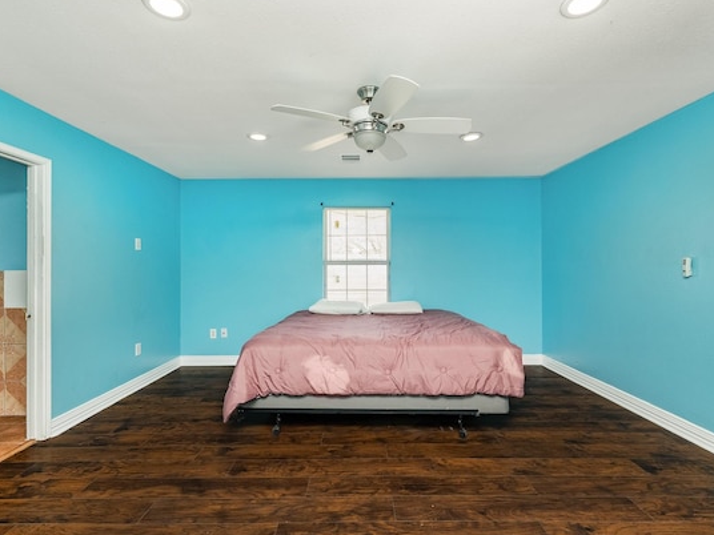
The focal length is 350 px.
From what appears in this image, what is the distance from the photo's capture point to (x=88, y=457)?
2.16 meters

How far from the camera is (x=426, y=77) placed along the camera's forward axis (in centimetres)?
199

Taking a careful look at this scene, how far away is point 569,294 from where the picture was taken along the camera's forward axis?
374 centimetres

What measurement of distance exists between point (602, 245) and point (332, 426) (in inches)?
113

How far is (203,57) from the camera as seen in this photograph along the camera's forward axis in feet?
5.85

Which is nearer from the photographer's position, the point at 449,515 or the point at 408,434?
the point at 449,515

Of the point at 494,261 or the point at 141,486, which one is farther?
the point at 494,261

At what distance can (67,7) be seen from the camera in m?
1.43

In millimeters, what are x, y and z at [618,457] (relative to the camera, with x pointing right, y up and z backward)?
(1586, -1148, -2148)

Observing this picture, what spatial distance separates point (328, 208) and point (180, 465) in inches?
118

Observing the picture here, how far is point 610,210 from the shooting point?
3.13m

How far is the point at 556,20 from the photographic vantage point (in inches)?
60.1

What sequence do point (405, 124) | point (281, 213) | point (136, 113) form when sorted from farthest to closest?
point (281, 213) > point (136, 113) > point (405, 124)

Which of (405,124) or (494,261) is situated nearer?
(405,124)

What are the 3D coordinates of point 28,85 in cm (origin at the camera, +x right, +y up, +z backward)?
(-192, 107, -204)

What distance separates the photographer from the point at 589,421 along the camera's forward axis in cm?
265

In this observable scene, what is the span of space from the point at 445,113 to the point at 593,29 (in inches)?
38.3

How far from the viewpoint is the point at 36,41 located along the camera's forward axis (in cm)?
164

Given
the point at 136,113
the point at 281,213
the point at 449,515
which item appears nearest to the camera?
the point at 449,515

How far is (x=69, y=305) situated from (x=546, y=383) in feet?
13.8

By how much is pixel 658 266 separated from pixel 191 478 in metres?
3.45

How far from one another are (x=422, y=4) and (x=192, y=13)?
0.96m

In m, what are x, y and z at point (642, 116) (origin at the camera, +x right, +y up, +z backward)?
(2.06, 1.09, -2.55)
